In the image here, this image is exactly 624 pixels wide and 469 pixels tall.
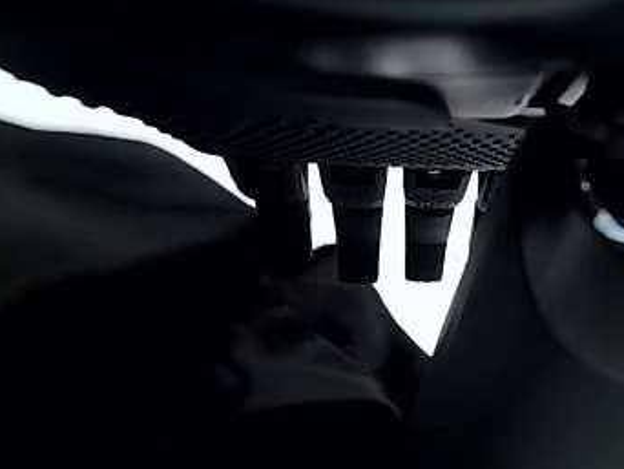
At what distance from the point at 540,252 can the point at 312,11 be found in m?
0.04

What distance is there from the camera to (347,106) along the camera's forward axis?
8.0 centimetres

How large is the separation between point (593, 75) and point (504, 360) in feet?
0.12

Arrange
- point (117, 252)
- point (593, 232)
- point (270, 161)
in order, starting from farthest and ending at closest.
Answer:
point (117, 252) > point (270, 161) > point (593, 232)

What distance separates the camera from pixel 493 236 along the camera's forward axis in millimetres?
73

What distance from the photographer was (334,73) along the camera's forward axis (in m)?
0.07

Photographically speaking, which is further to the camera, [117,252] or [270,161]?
[117,252]

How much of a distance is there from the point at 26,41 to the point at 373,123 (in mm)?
46

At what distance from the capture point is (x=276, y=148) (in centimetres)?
10.1

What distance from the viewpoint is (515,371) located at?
0.07 m

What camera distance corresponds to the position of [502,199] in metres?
0.07

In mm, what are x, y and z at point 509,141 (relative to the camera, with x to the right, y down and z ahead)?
(30, -14, 82)

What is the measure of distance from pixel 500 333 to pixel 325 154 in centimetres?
4.6

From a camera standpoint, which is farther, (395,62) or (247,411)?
(247,411)

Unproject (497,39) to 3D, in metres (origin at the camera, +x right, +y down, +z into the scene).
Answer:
(0.021, -0.022, 0.062)

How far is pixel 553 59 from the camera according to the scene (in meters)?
0.06

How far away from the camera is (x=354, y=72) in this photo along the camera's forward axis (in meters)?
0.07

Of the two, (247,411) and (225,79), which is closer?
(225,79)

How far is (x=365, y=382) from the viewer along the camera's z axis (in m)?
0.13

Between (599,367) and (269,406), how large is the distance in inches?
3.20

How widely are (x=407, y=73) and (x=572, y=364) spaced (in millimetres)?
42

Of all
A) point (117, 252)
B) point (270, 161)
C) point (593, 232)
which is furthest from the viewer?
point (117, 252)

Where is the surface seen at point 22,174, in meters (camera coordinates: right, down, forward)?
(-0.084, -0.017, 0.187)
